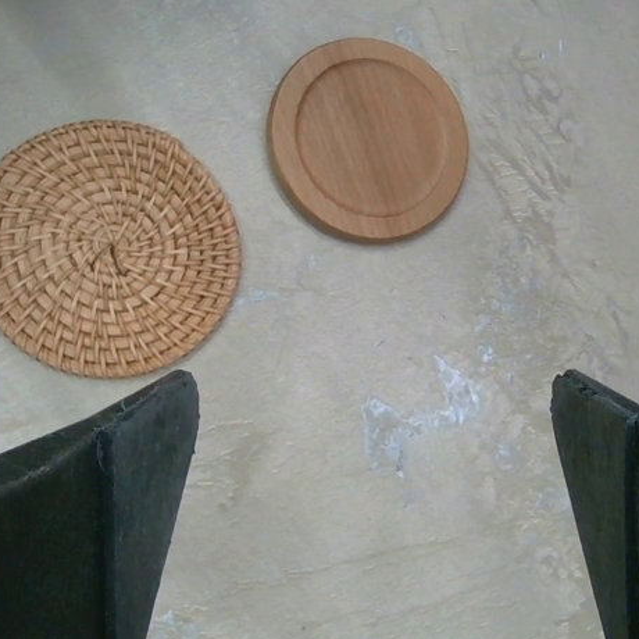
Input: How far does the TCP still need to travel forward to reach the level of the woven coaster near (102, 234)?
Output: Around 89 millimeters forward.
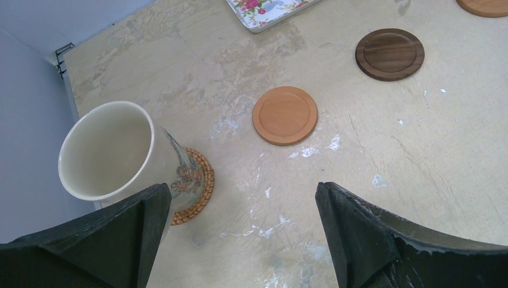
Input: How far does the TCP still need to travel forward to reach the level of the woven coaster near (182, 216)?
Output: Around 76 millimeters forward.
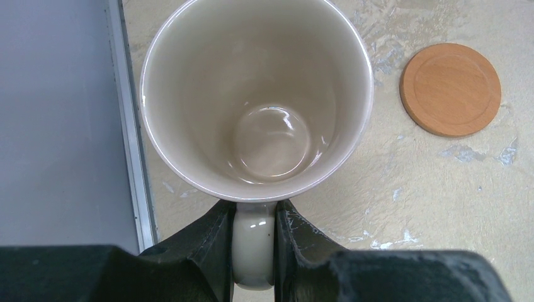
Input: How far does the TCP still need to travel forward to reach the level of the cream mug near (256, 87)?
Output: Around 56 millimeters forward.
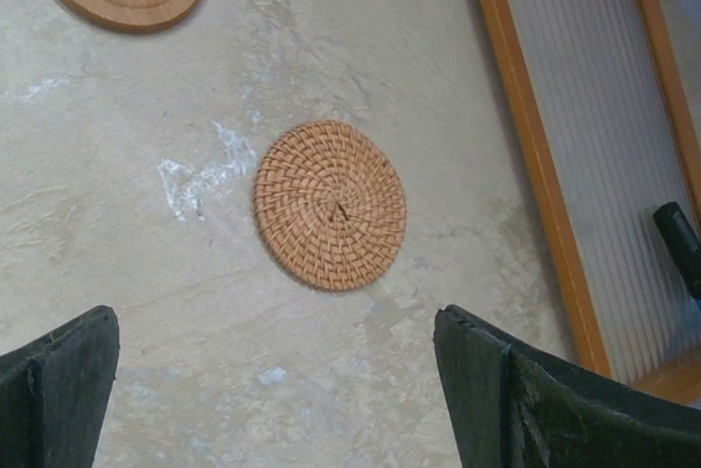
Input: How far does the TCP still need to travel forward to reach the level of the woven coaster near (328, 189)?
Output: Around 145 millimeters forward.
